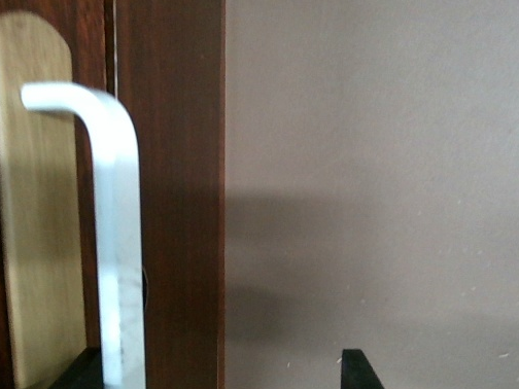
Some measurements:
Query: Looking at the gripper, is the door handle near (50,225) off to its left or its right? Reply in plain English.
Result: Horizontally, the door handle near (50,225) is offset from the gripper to the left.
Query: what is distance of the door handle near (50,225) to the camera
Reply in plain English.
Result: Seen from the camera, the door handle near (50,225) lies at a depth of 0.129 m.
